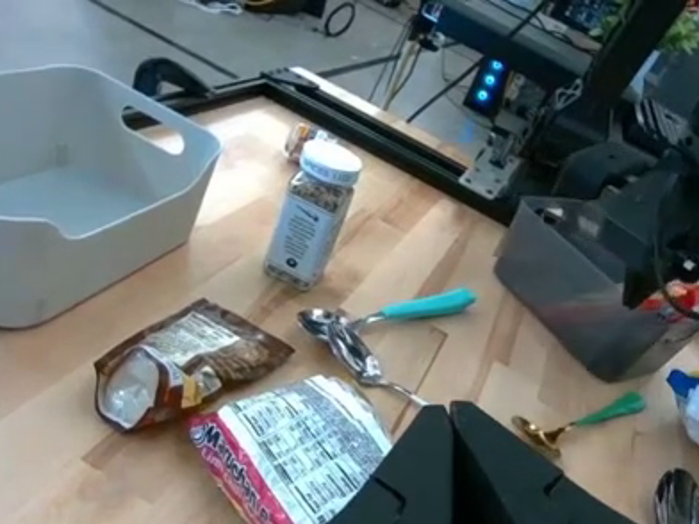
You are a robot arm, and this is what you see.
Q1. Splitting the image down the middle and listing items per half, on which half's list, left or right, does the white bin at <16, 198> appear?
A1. left

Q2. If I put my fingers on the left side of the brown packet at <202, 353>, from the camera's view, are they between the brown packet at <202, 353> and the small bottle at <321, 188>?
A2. no

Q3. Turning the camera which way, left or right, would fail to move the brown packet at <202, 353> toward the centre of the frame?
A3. right

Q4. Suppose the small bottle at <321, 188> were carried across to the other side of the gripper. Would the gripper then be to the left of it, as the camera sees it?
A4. yes

